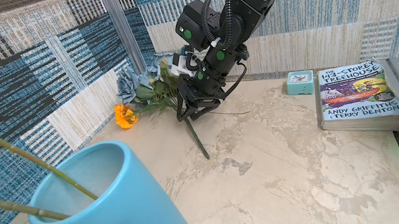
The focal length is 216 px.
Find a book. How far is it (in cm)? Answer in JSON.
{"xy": [360, 95], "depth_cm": 43.7}
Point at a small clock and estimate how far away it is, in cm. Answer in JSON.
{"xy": [299, 82], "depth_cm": 53.0}
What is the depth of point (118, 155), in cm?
17.2
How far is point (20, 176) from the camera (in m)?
0.50
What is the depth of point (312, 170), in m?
0.36
